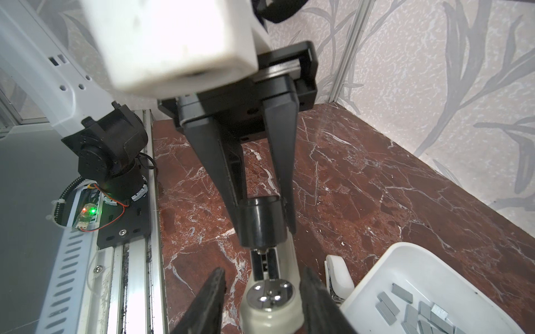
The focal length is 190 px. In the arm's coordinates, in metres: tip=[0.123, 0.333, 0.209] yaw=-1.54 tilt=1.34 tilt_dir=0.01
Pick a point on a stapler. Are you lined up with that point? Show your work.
Stapler: at (270, 300)
Where the gripper would land, going straight down: (256, 285)
Offset right in the image ≈ 0.007 m
Offset up in the image ≈ -0.006 m
Image right, in the arm's axes = (cos(yaw), sin(yaw)) = (cos(-1.54), sin(-1.54)) = (0.031, -1.000)
Image up, in the arm's axes = (-sin(yaw), cos(yaw)) = (1.000, 0.031)
Move = offset right · image right + offset up · image up = 0.007 · (0.031, -1.000) + (-0.006) · (1.000, 0.031) = (-0.006, -0.007) m
New position = tip + move = (0.123, 0.333) + (-0.006, -0.007) = (0.117, 0.326) m
Length of the move = √((-0.006)² + (-0.007)²) = 0.009 m
Lined up (within 0.02 m)? 0.009 < 0.02, so yes
